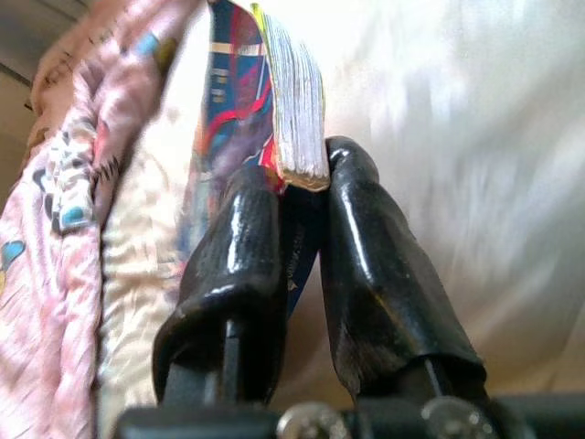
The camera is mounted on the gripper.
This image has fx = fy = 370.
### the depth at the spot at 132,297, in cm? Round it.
The spot at 132,297 lies at roughly 33 cm from the camera.

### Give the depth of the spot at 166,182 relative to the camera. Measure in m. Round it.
The camera is separated from the spot at 166,182 by 0.40 m.

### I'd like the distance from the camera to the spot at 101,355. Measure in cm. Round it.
From the lens, the spot at 101,355 is about 31 cm away.

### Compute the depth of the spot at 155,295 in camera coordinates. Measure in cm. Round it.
Measured from the camera, the spot at 155,295 is 31 cm away.

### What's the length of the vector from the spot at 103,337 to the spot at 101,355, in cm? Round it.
As the crow flies, the spot at 103,337 to the spot at 101,355 is 2 cm.

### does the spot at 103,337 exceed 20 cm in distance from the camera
Yes

